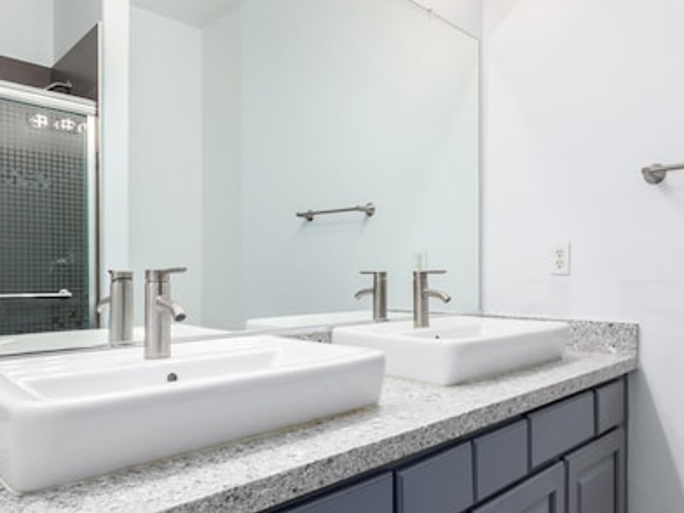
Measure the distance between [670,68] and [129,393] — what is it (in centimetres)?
158

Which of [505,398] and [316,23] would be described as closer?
[505,398]

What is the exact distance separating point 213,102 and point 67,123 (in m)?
0.35

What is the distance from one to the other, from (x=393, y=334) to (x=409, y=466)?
521mm

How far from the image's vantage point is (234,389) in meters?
0.81

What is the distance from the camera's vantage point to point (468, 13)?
1968 mm

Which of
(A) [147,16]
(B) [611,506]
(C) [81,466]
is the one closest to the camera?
(C) [81,466]

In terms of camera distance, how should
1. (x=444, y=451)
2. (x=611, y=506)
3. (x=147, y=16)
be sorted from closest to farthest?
(x=444, y=451) → (x=147, y=16) → (x=611, y=506)

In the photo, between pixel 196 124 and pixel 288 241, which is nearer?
pixel 196 124

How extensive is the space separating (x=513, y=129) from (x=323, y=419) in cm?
134

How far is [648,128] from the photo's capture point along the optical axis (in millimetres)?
1582

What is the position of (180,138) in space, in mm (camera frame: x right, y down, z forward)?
(-350, -259, 1289)

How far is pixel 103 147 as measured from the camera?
116 centimetres

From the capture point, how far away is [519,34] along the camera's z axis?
1.90 meters

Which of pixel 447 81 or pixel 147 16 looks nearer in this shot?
pixel 147 16

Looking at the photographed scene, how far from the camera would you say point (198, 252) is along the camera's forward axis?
1.31m

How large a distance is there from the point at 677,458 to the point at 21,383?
62.0 inches

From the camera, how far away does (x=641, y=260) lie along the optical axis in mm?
1595

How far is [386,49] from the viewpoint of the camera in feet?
5.93

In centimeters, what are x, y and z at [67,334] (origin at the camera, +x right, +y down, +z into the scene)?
(-50, 14, 109)

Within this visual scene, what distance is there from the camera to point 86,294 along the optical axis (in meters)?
1.12

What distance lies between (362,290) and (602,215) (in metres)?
0.75

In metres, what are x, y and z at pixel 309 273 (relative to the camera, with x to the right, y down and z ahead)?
(-0.09, 0.04, 1.60)
